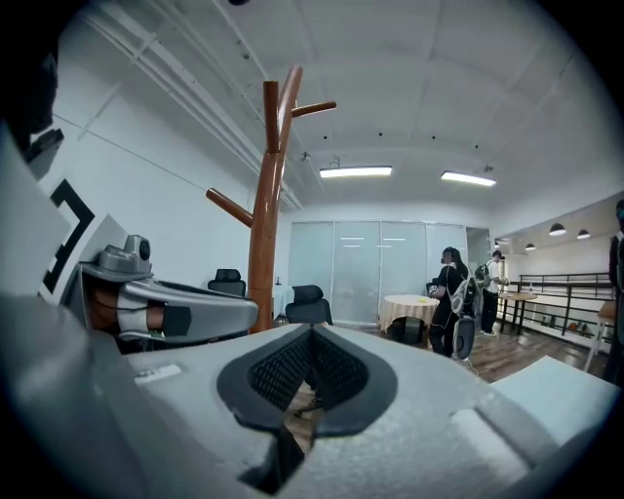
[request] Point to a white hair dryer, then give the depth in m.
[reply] not in frame
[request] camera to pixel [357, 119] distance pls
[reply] about 2.01 m
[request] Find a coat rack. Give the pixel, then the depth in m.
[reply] [265, 225], 0.17 m
